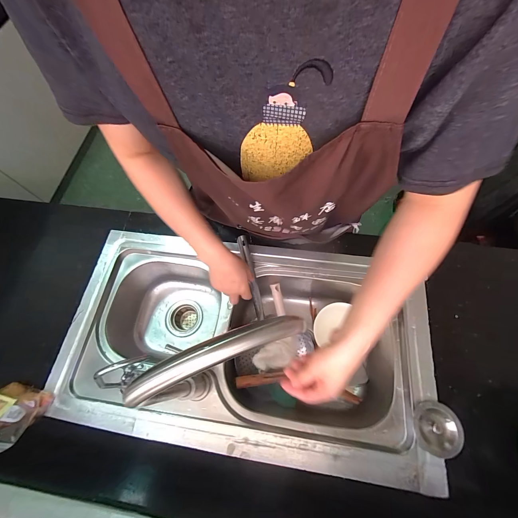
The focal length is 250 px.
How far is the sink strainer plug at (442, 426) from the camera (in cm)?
45.5
